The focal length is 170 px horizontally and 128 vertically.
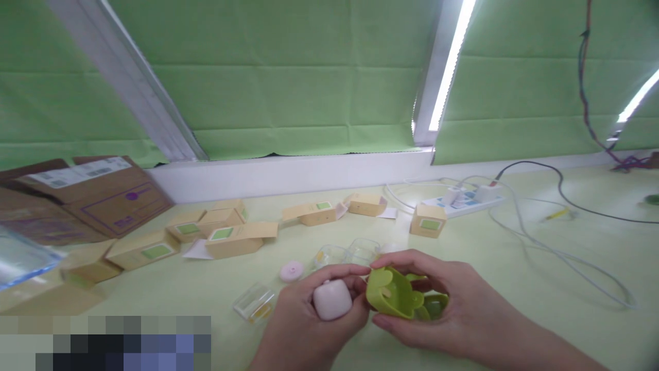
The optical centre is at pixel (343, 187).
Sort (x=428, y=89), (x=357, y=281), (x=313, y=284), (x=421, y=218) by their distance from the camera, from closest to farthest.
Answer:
(x=313, y=284), (x=357, y=281), (x=421, y=218), (x=428, y=89)

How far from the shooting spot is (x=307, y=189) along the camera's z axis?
544 mm

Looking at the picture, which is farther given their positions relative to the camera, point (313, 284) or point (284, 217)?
point (284, 217)

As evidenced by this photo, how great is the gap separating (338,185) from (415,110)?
418mm

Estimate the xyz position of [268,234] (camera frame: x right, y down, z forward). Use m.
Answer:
(-0.142, 0.117, 0.317)

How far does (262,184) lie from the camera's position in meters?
0.53

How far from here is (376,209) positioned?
394 mm

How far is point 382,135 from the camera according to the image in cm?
57.4

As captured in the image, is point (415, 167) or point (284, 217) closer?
point (284, 217)

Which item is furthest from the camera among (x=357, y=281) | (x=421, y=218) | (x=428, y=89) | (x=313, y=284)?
(x=428, y=89)

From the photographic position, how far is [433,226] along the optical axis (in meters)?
0.32

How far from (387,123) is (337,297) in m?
0.61

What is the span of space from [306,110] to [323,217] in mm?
435

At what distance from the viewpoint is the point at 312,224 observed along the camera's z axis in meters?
0.38

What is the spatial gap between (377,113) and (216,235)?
24.21 inches

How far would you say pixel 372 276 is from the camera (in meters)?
0.16

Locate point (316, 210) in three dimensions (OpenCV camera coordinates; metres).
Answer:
(-0.062, 0.067, 0.380)

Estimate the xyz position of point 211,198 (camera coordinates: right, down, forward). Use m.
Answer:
(-0.415, 0.045, 0.527)

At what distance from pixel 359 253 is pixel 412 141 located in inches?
20.33

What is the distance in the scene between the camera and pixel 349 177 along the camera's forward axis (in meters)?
0.54

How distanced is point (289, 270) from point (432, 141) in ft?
2.18

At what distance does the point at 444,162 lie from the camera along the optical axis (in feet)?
1.87

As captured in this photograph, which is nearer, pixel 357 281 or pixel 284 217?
pixel 357 281
